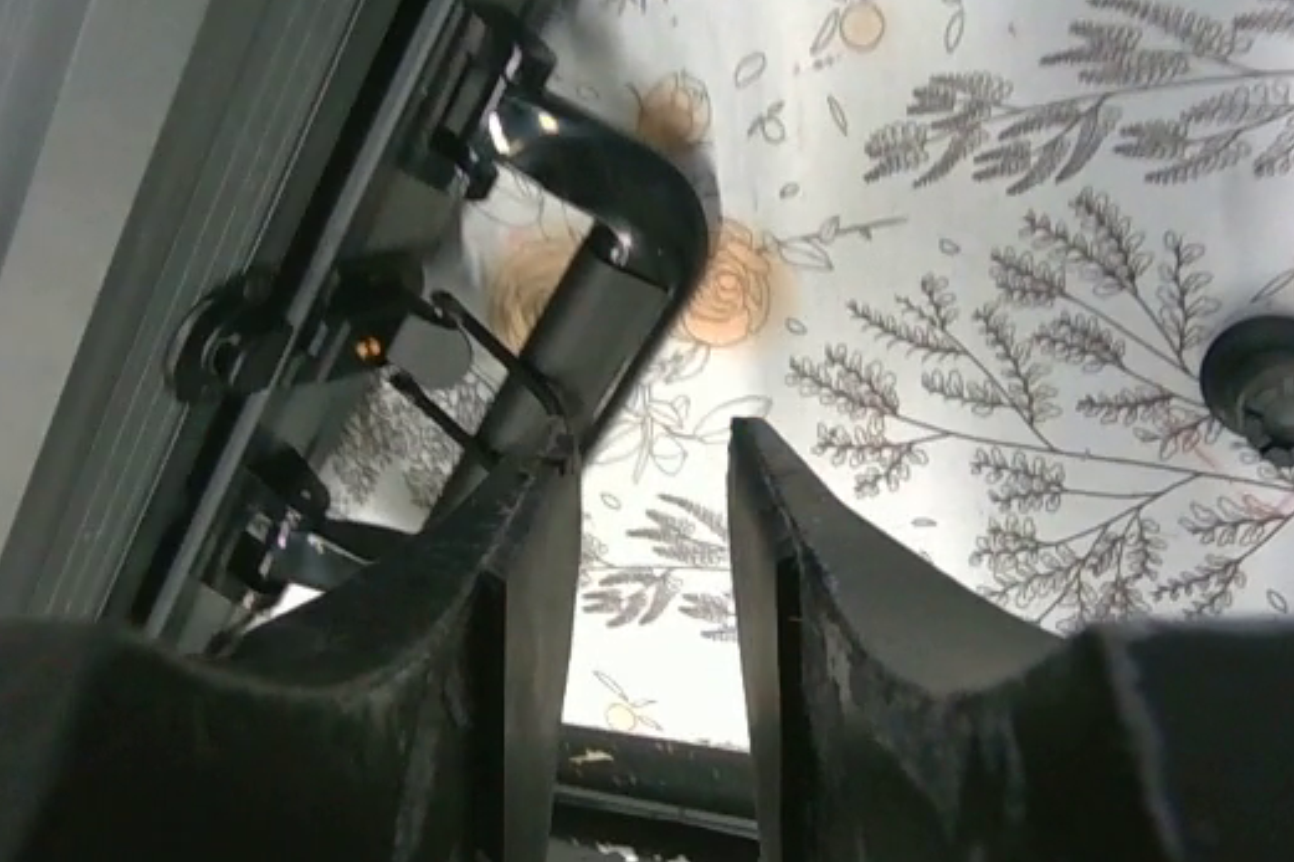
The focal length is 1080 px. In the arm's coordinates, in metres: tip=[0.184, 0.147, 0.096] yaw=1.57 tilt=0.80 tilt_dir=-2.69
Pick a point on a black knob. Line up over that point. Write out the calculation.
Black knob: at (1272, 371)
Where the gripper would land: (837, 324)
Gap right in the picture ≈ 0.081 m
Gap up in the picture ≈ 0.003 m
Picture right, in the arm's axes = (cos(yaw), sin(yaw)) = (cos(1.57), sin(1.57)) = (0.001, 1.000)
Picture up, in the arm's axes = (-sin(yaw), cos(yaw)) = (-1.000, 0.001)
Move = gap right × picture right + gap up × picture up = 0.081 × (0.001, 1.000) + 0.003 × (-1.000, 0.001) = (-0.003, 0.081) m
Target = tip + move = (0.184, 0.147) + (-0.003, 0.081) = (0.181, 0.228) m
Length of the move = √((-0.003)² + 0.081²) = 0.081 m
Lined up before the move (within 0.02 m)? 0.081 ≥ 0.02, so no
